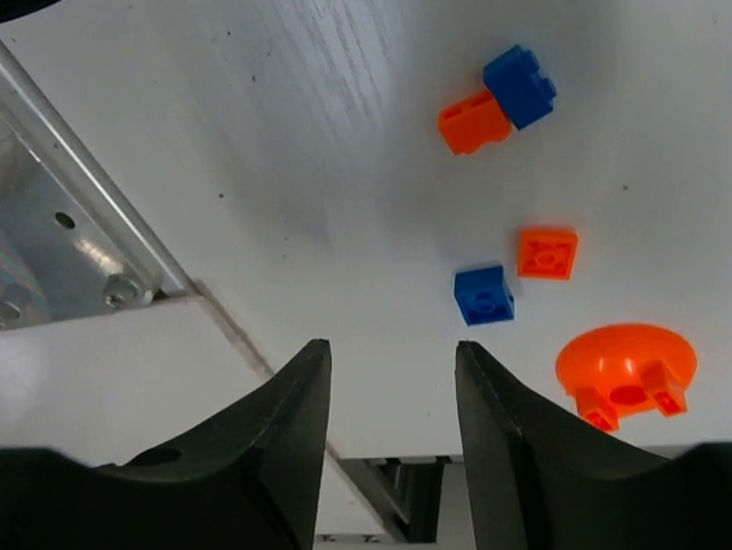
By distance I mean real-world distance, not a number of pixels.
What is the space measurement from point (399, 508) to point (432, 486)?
2.4 cm

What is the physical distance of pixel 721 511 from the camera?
33 millimetres

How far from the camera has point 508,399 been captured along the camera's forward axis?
99 millimetres

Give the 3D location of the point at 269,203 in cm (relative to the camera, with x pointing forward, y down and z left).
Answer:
(17.1, -2.2, 2.9)

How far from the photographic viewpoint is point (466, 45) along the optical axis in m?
0.126

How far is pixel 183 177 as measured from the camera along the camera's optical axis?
0.171 metres

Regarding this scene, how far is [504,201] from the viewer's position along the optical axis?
0.154 m

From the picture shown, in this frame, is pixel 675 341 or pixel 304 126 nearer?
pixel 304 126

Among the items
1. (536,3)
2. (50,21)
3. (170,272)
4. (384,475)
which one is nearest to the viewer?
(536,3)

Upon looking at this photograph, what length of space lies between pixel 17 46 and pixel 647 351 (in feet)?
0.679

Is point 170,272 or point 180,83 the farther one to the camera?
point 170,272

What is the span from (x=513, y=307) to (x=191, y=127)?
111 millimetres

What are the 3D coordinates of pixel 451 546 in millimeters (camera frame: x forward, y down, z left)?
(301, 151, -47)

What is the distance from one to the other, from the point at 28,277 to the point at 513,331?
0.503 feet

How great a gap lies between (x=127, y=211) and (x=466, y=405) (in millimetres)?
127

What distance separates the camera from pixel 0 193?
15.7cm

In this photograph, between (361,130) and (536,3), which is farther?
(361,130)

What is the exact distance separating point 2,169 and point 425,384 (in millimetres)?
159

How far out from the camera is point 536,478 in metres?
0.065

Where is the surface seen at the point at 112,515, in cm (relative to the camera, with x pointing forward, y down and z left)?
(4.5, 1.9, 2.0)

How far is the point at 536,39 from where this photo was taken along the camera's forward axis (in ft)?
0.399

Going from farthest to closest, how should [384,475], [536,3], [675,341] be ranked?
[384,475], [675,341], [536,3]

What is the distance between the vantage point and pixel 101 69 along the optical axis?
150 mm
